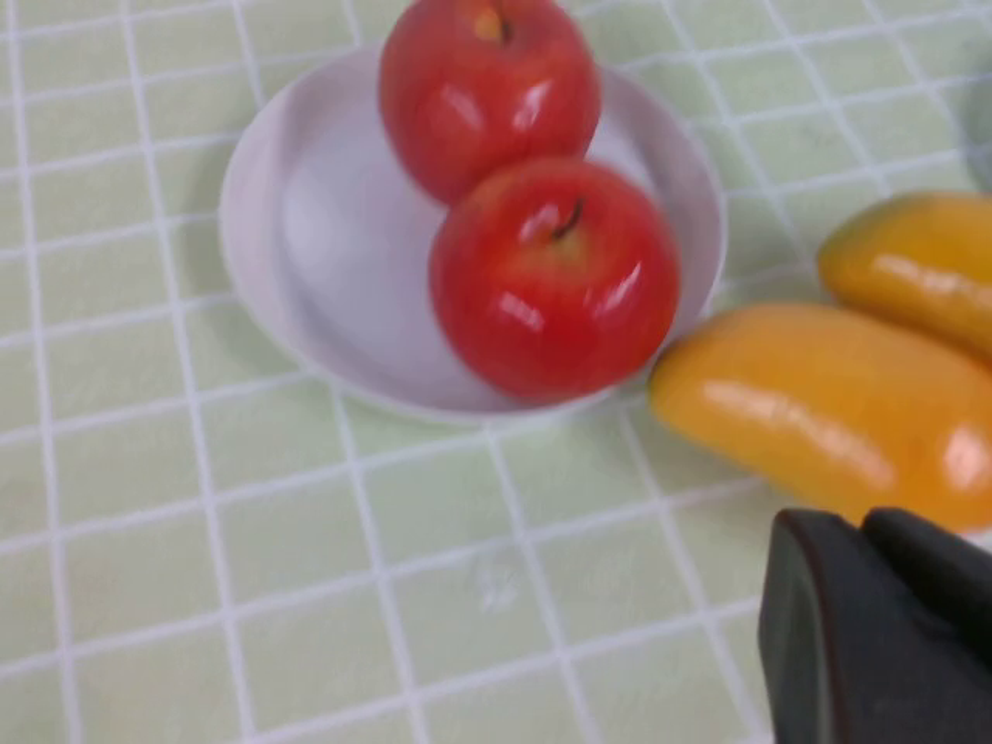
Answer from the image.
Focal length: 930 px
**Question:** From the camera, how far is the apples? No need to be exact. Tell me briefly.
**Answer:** The apples sit about 27 centimeters away.

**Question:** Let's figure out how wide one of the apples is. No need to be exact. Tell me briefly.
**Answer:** About 8 centimeters, judging by the image.

